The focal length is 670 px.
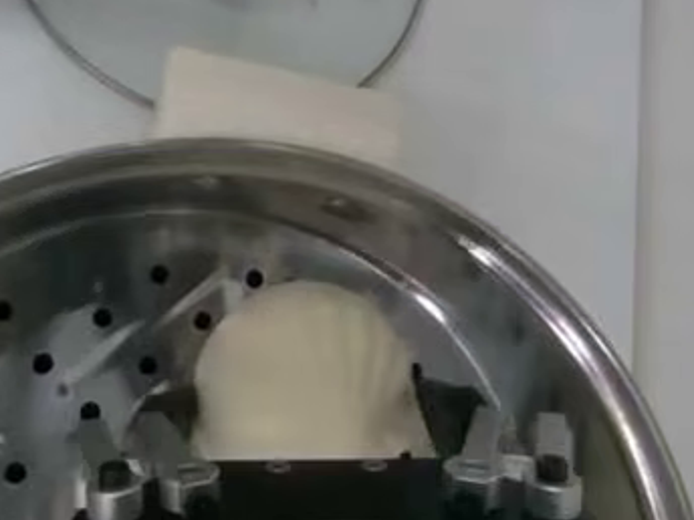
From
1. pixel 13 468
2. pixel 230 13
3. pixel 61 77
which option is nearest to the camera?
pixel 13 468

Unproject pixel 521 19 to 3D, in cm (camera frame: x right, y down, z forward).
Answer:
(12.6, -17.5, 49.3)

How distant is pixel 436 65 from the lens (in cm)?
46.2

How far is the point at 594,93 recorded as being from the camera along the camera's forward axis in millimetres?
511

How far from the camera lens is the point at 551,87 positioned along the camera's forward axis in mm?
496

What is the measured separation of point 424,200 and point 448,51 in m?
0.26

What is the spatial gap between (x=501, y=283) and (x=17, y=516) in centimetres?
17.9

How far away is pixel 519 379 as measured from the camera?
25.8 centimetres

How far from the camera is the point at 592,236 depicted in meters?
0.49

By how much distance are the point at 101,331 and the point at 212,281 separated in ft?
0.14

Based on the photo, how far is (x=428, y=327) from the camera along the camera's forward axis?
26.0 centimetres

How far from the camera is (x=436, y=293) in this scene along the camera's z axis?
0.26 m

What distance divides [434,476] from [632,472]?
0.09 metres

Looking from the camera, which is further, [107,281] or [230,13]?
[230,13]

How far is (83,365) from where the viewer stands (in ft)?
0.74

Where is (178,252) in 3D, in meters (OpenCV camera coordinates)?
(-0.062, -0.003, 0.239)

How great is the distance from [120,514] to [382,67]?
363 millimetres

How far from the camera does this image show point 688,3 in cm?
51.2

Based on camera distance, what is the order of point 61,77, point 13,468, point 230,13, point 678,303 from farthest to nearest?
point 678,303, point 230,13, point 61,77, point 13,468

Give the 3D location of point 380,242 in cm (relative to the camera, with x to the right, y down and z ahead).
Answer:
(1.2, -0.7, 25.7)

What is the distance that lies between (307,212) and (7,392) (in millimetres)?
122

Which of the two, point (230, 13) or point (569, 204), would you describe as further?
point (569, 204)

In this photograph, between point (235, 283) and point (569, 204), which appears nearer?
point (235, 283)
